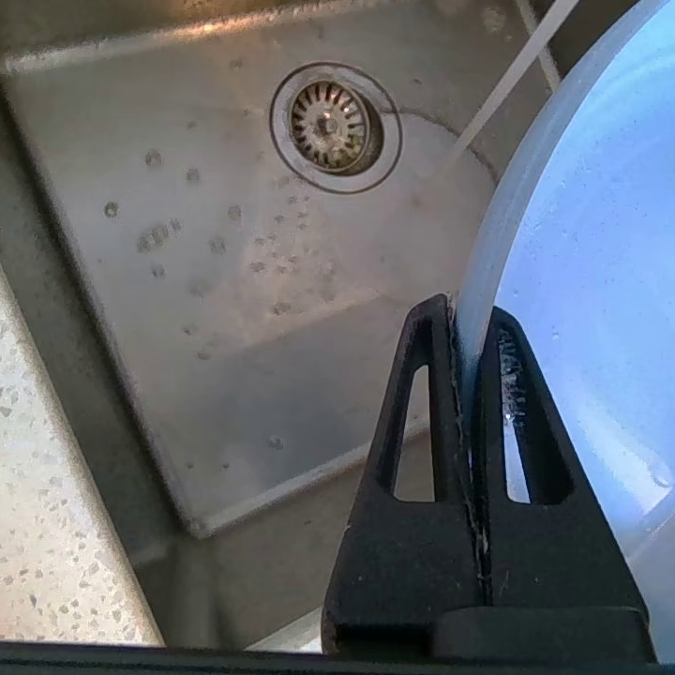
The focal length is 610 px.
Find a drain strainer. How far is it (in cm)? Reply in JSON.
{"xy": [333, 118], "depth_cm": 53.3}
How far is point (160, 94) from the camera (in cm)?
47.9
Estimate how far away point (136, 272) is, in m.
0.459
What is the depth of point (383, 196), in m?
0.543
